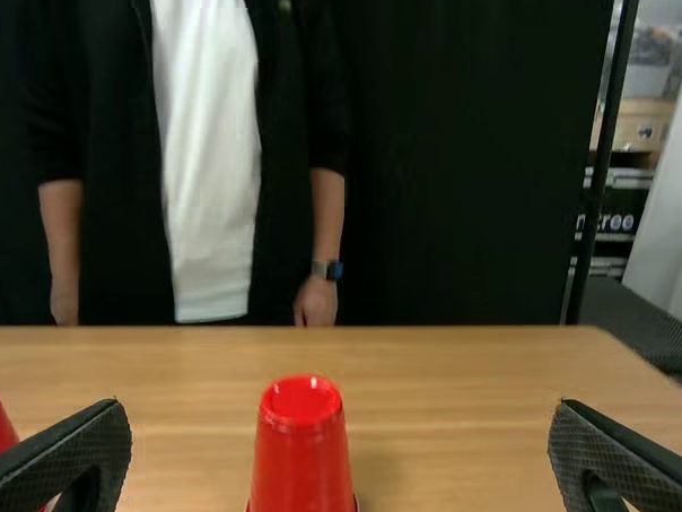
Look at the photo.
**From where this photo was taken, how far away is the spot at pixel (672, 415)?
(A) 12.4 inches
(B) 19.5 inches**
B

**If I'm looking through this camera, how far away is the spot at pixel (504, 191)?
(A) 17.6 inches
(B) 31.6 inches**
B

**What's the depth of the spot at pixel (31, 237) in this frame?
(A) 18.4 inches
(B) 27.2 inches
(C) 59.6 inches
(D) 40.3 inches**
B

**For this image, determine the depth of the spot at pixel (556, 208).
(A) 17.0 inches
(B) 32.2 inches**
B

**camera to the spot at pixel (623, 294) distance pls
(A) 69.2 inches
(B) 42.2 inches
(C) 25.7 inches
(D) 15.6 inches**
A

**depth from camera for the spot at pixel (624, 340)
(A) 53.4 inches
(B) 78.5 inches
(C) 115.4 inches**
A

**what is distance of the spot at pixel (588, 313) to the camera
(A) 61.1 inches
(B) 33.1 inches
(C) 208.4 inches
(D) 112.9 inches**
A

